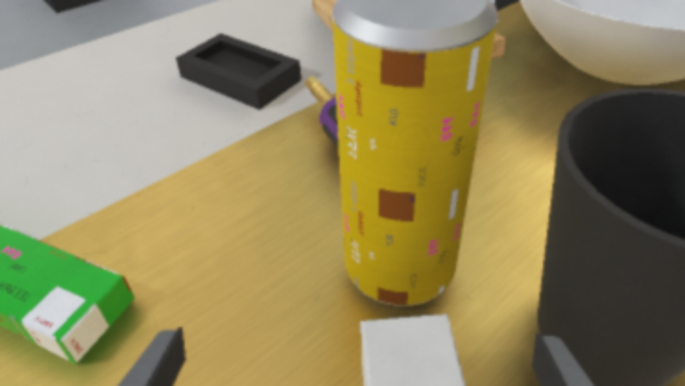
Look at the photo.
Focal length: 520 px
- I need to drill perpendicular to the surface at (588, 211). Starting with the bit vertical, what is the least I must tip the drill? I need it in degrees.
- approximately 83 degrees
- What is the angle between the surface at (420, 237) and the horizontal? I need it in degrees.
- approximately 90 degrees
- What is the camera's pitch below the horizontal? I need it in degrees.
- approximately 44 degrees
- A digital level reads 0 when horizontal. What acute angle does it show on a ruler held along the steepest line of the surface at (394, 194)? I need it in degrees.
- approximately 90 degrees
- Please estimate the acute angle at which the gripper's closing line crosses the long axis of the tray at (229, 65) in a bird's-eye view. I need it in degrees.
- approximately 33 degrees
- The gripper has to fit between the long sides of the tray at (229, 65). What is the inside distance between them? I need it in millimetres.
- approximately 28 millimetres
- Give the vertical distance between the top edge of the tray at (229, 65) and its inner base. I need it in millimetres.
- approximately 8 millimetres
